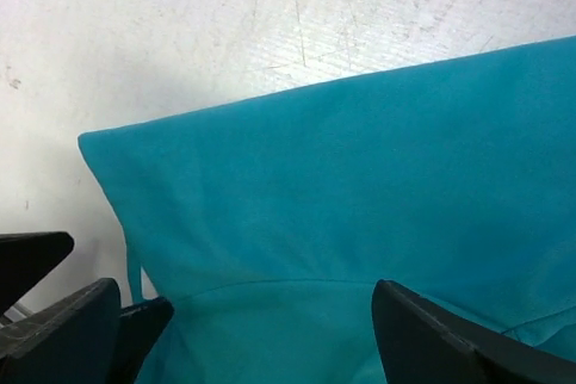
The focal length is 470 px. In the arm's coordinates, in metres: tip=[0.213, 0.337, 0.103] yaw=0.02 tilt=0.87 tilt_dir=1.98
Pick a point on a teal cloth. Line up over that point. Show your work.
Teal cloth: at (466, 180)
Going straight down, the gripper lands at: (312, 248)
Gap right in the picture ≈ 0.067 m
Gap up in the picture ≈ 0.033 m
Picture right, in the arm's axes = (cos(yaw), sin(yaw)) = (cos(0.02), sin(0.02)) = (1.000, 0.020)
Picture up, in the arm's axes = (-sin(yaw), cos(yaw)) = (-0.020, 1.000)
Move = gap right × picture right + gap up × picture up = 0.067 × (1.000, 0.020) + 0.033 × (-0.020, 1.000) = (0.066, 0.034) m
New position = tip + move = (0.213, 0.337) + (0.066, 0.034) = (0.279, 0.371) m
Distance to move = √(0.066² + 0.034²) = 0.074 m
Lined up already (within 0.02 m)? 0.074 ≥ 0.02, so no
